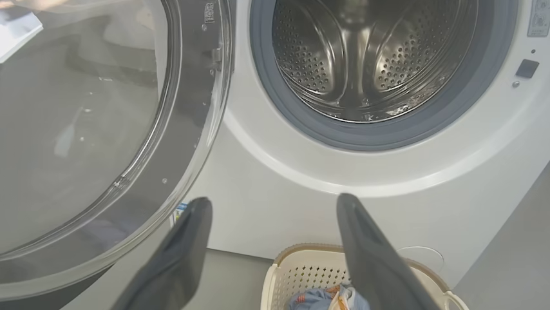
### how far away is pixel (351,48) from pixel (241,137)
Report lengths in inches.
15.8 inches.

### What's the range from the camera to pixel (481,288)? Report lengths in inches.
26.1 inches.

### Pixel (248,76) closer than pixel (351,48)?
Yes.

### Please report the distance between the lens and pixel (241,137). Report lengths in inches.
19.5 inches.

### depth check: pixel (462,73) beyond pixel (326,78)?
No.

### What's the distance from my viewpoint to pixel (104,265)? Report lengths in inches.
8.4 inches.

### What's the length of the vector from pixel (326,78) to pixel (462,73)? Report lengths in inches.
14.9 inches.

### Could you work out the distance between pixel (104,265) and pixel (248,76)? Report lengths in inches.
12.5 inches.

